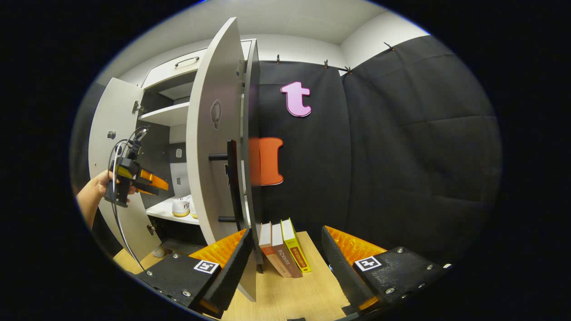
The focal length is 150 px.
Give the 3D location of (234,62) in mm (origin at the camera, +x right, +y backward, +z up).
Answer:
(-105, -224, 236)

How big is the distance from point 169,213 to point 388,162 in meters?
0.974

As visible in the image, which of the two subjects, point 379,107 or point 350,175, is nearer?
point 379,107

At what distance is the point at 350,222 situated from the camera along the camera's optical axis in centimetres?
70.8

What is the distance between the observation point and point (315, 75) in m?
0.698

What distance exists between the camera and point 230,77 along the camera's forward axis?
0.216 meters

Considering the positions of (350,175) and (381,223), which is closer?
(381,223)

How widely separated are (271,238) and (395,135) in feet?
2.244

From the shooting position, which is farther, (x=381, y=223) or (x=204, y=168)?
(x=381, y=223)

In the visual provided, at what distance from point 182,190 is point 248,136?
0.666m

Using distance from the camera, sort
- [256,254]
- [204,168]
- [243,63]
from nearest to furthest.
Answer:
[204,168] → [243,63] → [256,254]

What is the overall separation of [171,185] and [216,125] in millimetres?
754

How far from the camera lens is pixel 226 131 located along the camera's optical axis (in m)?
0.228

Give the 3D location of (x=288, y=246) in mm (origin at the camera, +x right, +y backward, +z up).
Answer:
(11, -399, -320)

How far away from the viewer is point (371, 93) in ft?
1.880

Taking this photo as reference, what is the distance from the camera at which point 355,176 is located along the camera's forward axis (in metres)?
0.702

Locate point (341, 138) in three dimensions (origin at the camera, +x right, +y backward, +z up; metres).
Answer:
(0.293, -0.715, 0.132)

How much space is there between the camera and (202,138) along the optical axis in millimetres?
139

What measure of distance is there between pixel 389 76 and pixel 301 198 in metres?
0.839

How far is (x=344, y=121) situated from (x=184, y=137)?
2.876ft

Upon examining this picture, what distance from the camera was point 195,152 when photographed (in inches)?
5.00

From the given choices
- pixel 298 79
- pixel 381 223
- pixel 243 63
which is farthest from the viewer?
pixel 298 79

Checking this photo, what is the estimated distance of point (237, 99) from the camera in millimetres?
296
